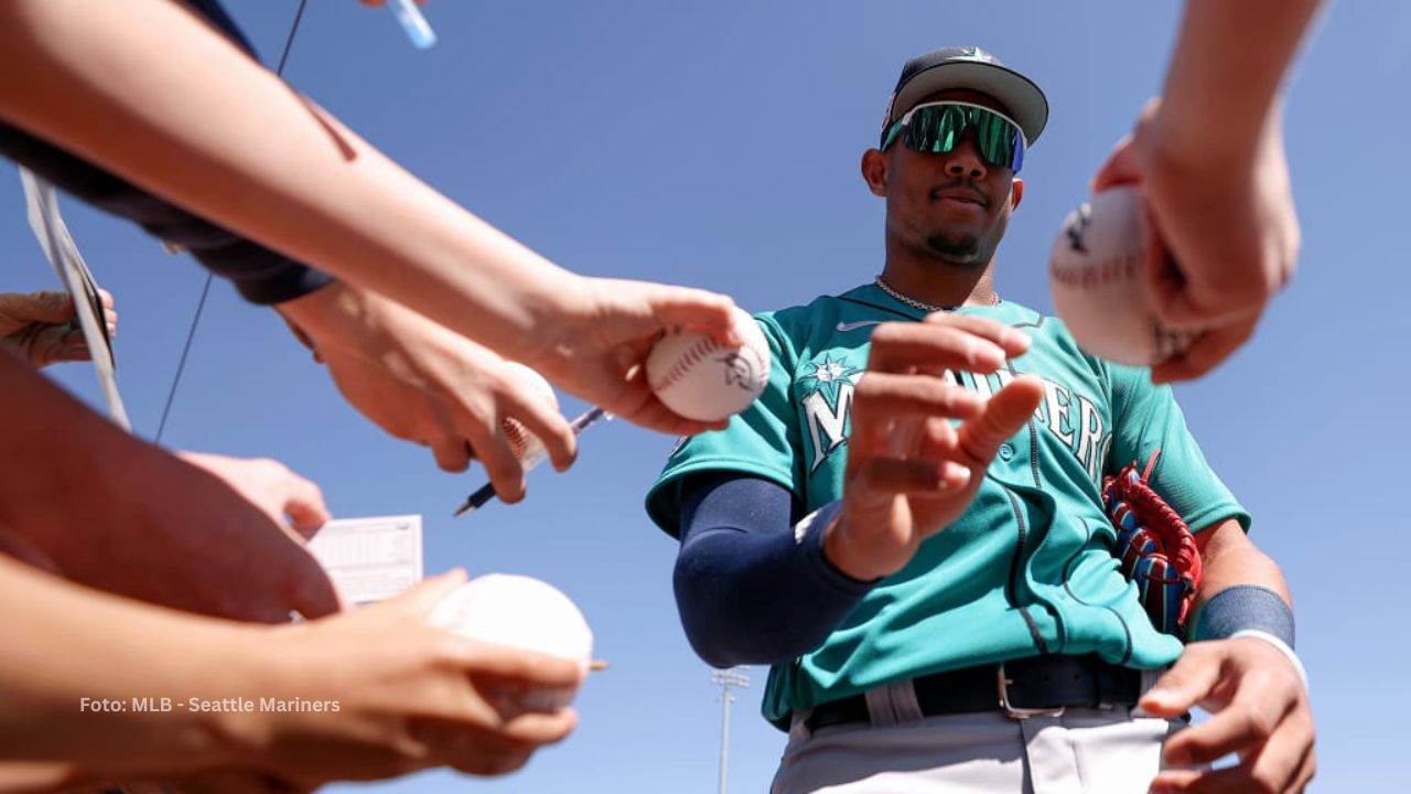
Check the length of the white baseball at (1109,282).
8.2 centimetres
